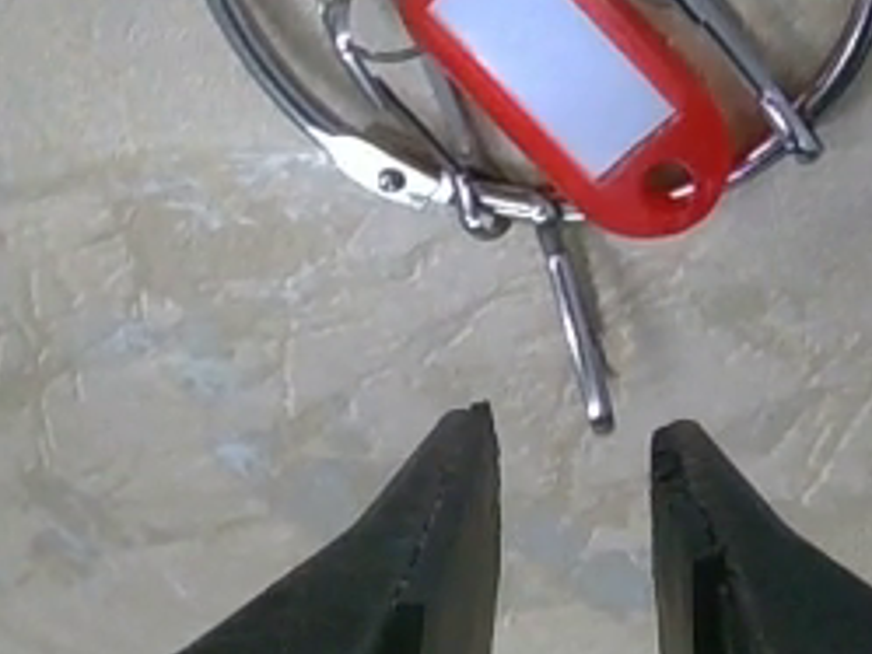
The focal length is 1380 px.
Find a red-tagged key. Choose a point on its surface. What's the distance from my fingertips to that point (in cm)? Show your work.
Where the fingertips would meet: at (559, 440), depth ≈ 15.0 cm
Red-tagged key: at (541, 40), depth ≈ 16.3 cm
Forward = object depth - fingertip depth = 16.3 - 15.0 = 1.3 cm
Right of the fingertips ≈ -0.2 cm
Down from the fingertips ≈ -4.6 cm
Total distance = sqrt(forward^2 + right^2 + down^2) = sqrt(1.3^2 + (-0.2)^2 + (-4.6)^2) = 4.8 cm
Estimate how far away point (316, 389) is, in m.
0.215
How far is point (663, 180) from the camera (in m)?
0.173
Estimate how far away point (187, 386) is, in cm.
22.0
